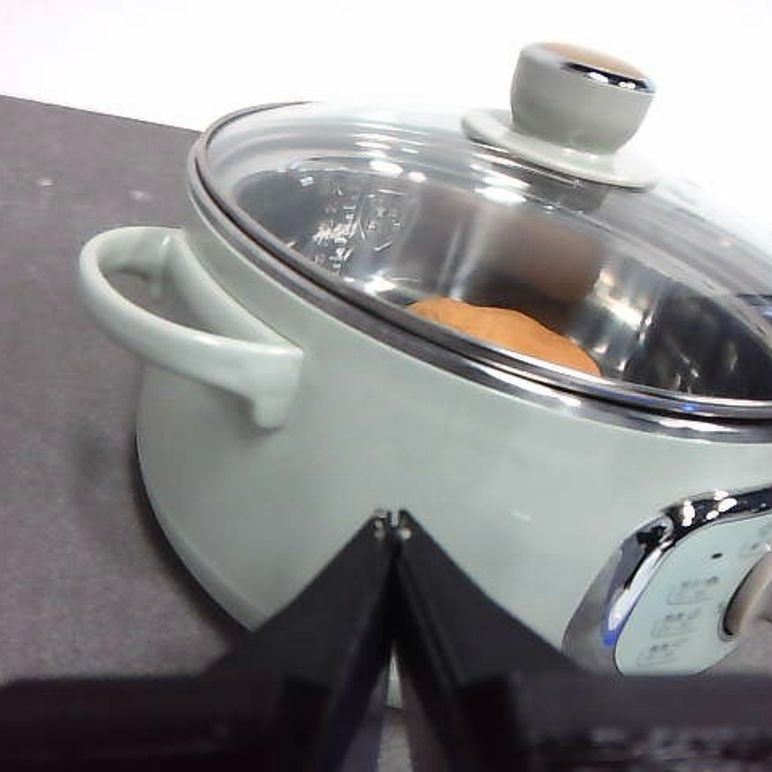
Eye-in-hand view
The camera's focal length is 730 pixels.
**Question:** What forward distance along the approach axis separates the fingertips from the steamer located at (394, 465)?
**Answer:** Estimated 0.053 m.

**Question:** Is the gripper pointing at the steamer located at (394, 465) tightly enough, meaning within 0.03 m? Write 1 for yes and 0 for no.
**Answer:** 1

